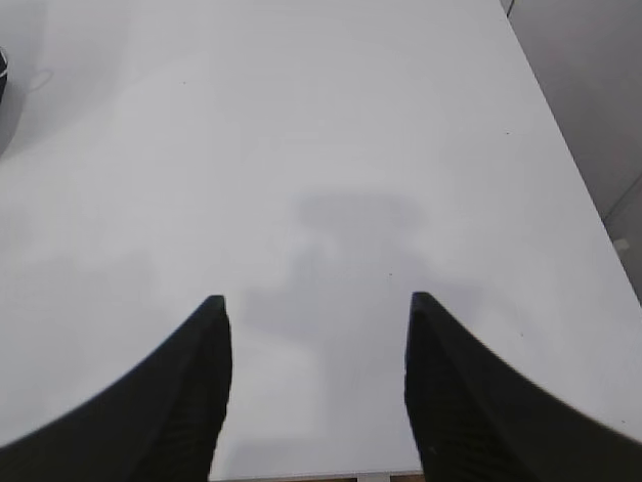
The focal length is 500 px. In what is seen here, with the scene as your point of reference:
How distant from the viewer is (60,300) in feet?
1.216

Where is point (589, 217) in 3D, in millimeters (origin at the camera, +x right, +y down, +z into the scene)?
(228, -20, 430)

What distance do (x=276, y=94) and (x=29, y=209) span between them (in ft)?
0.802

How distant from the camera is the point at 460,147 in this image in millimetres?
469

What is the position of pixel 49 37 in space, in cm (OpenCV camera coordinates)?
(-29.0, -21.8, 53.4)

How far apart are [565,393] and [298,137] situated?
300 mm

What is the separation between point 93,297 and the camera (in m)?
0.373

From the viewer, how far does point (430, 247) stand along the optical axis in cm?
40.8

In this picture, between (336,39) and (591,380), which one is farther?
(336,39)

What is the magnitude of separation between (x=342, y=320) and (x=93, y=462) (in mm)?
314

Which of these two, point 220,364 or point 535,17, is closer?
point 220,364

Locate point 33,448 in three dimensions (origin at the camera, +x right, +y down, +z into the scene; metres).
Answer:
(-0.036, 0.026, 0.064)

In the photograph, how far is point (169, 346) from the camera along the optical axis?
9.3 centimetres

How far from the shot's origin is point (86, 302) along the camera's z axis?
1.215ft

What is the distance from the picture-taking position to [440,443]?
0.095m

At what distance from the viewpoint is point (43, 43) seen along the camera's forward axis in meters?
0.527

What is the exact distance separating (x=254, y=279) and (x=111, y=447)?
32.3cm

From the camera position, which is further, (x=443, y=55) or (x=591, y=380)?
(x=443, y=55)

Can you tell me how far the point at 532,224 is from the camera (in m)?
0.423

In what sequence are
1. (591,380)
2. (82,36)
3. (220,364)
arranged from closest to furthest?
(220,364)
(591,380)
(82,36)

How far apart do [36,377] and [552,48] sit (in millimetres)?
609

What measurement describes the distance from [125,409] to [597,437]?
0.211ft

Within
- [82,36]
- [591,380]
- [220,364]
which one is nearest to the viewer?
[220,364]
